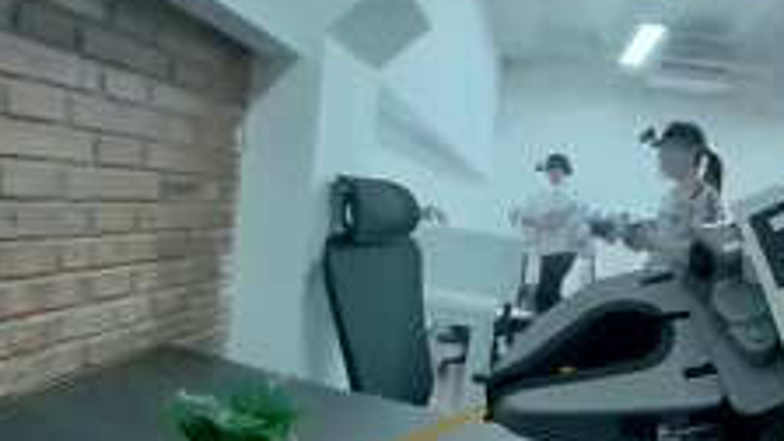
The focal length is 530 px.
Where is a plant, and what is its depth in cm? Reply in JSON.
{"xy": [243, 428], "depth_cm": 45.3}
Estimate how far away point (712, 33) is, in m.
4.453
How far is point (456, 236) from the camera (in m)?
1.947
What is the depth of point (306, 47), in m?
1.214
